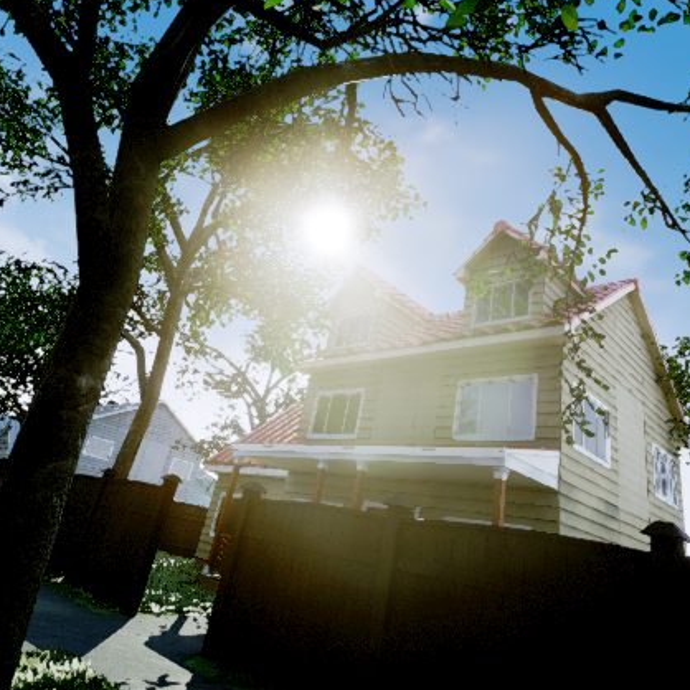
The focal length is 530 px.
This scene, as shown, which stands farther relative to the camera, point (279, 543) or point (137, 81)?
point (279, 543)

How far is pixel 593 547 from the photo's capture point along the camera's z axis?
183 inches

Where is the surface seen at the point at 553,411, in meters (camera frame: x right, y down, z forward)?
(4.19, 1.30, 10.53)

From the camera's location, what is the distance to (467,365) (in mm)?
12446

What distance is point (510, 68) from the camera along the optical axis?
7.17 m

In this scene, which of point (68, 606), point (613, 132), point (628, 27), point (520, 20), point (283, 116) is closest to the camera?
point (628, 27)

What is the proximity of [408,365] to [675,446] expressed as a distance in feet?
28.8

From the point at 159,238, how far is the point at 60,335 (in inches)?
470

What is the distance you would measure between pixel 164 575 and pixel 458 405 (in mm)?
8523

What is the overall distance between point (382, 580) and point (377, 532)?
53 centimetres

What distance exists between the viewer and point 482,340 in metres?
11.8

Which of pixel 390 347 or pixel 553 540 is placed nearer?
pixel 553 540

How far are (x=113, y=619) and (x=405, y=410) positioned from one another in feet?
23.8

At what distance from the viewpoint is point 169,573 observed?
14364mm

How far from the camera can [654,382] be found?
49.5 feet

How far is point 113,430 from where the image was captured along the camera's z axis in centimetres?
4232

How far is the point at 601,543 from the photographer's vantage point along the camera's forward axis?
4.60 meters

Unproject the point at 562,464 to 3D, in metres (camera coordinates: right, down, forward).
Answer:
(4.16, 2.24, 10.14)

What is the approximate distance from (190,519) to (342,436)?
10.9 metres

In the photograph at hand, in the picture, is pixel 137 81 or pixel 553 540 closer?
pixel 553 540

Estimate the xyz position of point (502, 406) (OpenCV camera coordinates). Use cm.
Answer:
(344, 130, 1146)

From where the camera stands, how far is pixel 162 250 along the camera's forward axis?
70.5 feet

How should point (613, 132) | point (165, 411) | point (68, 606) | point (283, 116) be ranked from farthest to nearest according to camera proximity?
1. point (165, 411)
2. point (283, 116)
3. point (68, 606)
4. point (613, 132)
